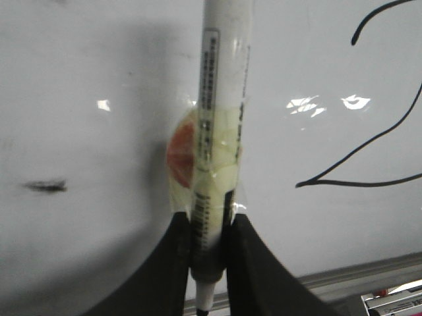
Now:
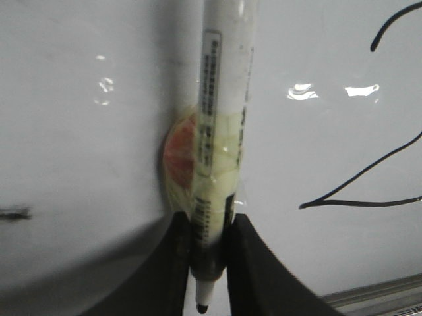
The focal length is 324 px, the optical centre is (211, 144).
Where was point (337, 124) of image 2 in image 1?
[326, 110]
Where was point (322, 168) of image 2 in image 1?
[314, 150]
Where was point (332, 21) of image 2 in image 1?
[316, 19]
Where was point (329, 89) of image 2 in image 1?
[316, 79]
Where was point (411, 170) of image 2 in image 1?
[395, 153]
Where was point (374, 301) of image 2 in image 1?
[370, 278]
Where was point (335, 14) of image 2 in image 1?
[319, 13]
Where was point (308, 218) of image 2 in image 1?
[303, 197]
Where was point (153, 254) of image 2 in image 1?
on the gripper
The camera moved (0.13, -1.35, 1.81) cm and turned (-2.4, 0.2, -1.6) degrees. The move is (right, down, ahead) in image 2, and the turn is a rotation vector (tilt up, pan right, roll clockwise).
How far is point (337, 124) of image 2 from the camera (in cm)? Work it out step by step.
Match in image 1: (326, 110)
Lens distortion: small
With the camera's turn undone = (326, 110) rotated by (2.4, -0.2, 1.6) degrees = (326, 99)
Parallax in y = 99 - 124 = -25 px
Pixels from centre = 99 - 144 = -45 px
Depth = (focal length * move down - pixels from centre * move ahead) / parallax = (324 * (-1.35) - (-45) * 1.81) / (-25) = (-437.4 - (-81.45)) / (-25) = -355.95 / (-25) = 14.2 cm
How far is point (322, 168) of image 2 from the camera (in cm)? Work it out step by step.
Match in image 1: (314, 150)
Lens distortion: small
With the camera's turn undone = (314, 150) rotated by (2.4, -0.2, 1.6) degrees = (313, 139)
Parallax in y = 139 - 168 = -29 px
Pixels from centre = 139 - 144 = -5 px
Depth = (focal length * move down - pixels from centre * move ahead) / parallax = (324 * (-1.35) - (-5) * 1.81) / (-29) = (-437.4 - (-9.05)) / (-29) = -428.35 / (-29) = 14.8 cm
